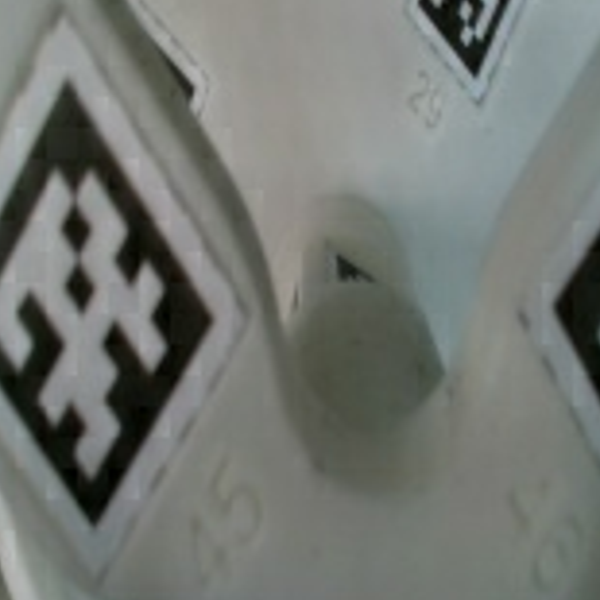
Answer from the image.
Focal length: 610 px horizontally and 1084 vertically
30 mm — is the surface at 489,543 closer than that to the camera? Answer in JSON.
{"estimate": false}

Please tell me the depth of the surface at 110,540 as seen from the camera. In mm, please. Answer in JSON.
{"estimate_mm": 67}

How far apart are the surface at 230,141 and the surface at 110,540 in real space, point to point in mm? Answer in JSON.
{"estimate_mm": 107}

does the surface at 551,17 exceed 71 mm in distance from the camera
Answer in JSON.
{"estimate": true}

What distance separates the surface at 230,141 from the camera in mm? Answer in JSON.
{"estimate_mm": 167}

